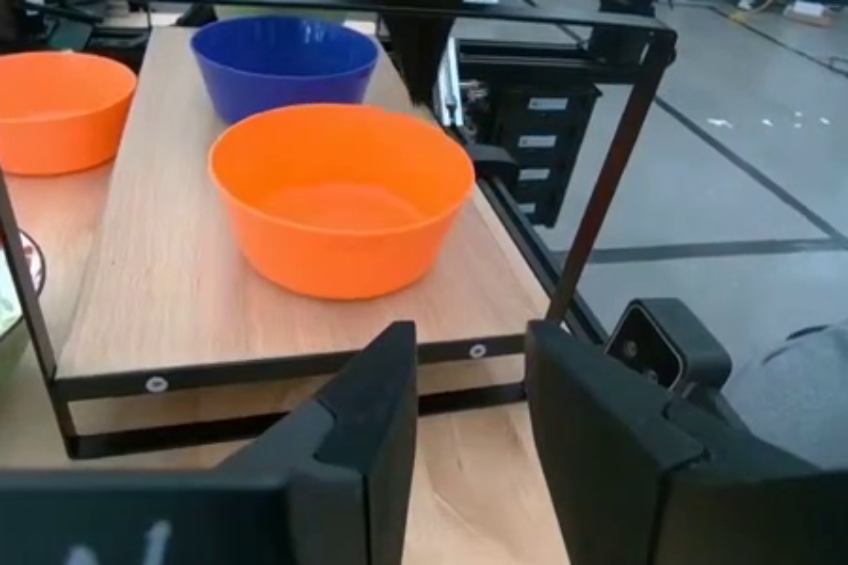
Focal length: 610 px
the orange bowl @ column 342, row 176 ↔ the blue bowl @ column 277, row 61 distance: 160 millimeters
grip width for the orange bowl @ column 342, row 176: 106 millimeters
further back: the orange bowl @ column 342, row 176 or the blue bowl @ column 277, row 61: The blue bowl
